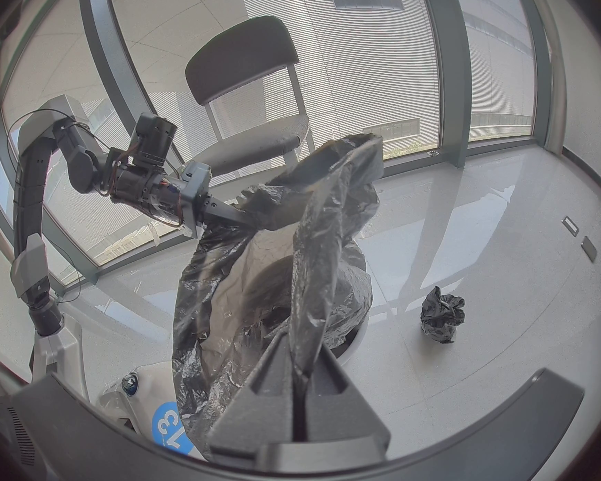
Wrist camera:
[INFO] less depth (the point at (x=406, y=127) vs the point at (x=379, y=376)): the point at (x=379, y=376)
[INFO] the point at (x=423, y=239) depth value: 56 cm
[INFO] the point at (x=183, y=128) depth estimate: 62 cm
